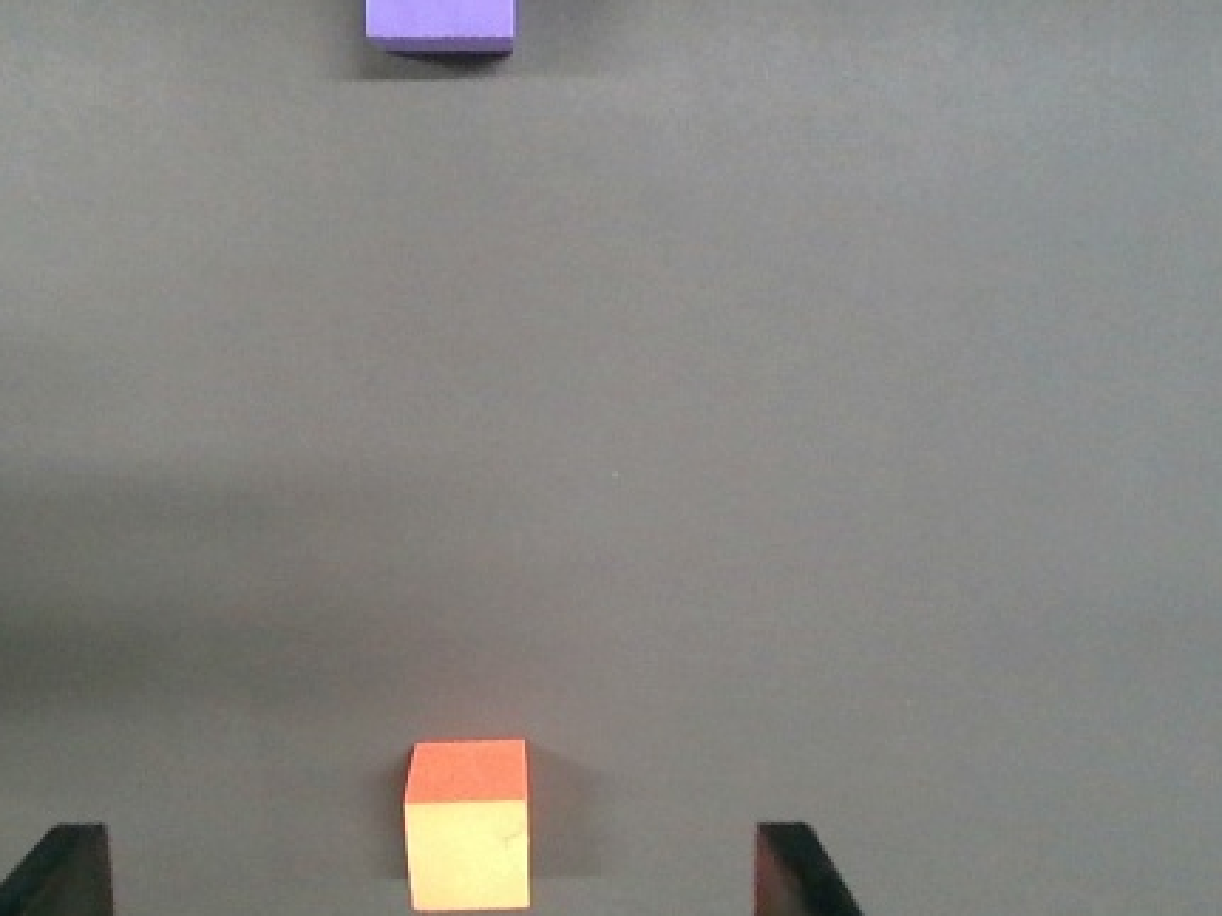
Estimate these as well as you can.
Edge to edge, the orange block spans 6.0cm.
